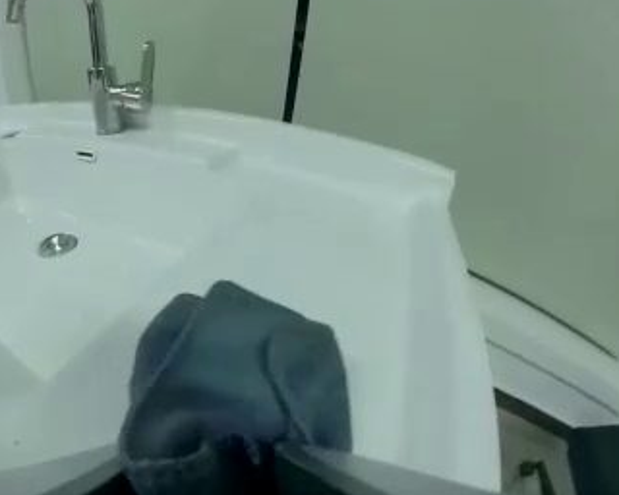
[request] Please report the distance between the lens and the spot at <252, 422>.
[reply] About 8 cm.
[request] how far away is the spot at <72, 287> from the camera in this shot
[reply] About 28 cm.
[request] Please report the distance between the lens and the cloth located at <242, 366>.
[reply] About 9 cm.
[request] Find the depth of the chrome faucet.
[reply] About 35 cm.
